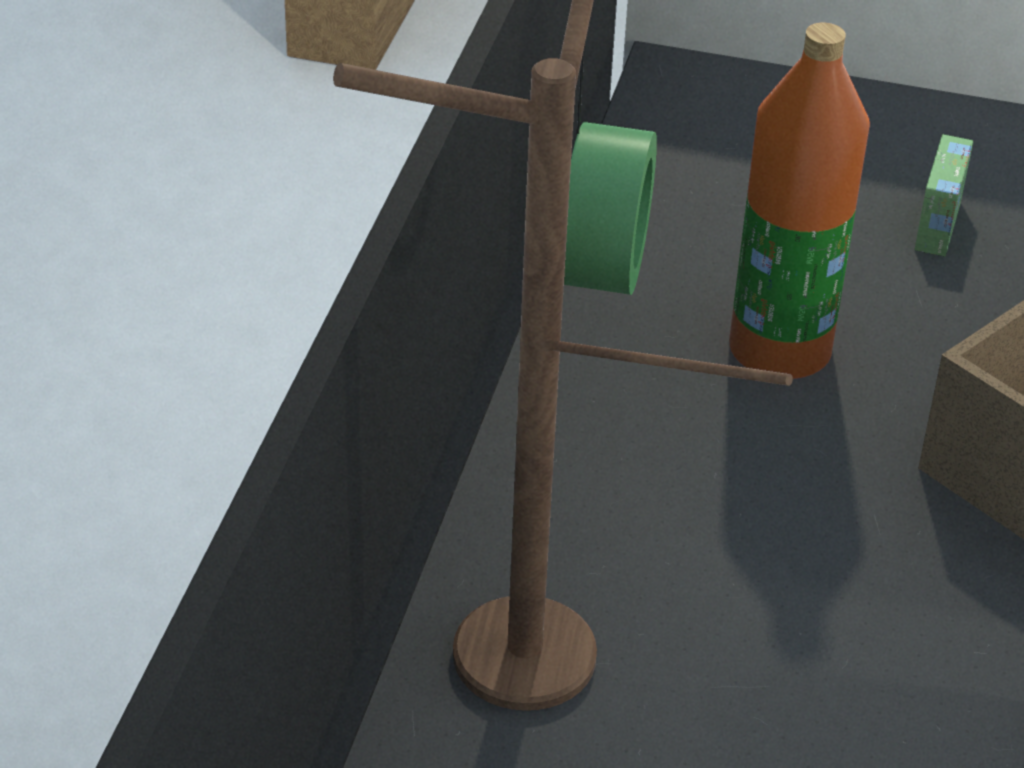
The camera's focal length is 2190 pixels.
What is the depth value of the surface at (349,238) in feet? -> Approx. 11.4 feet.
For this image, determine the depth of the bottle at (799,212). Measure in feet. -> Approx. 5.6 feet.
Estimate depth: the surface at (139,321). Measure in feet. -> Approx. 10.8 feet.
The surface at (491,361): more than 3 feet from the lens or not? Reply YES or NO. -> YES.
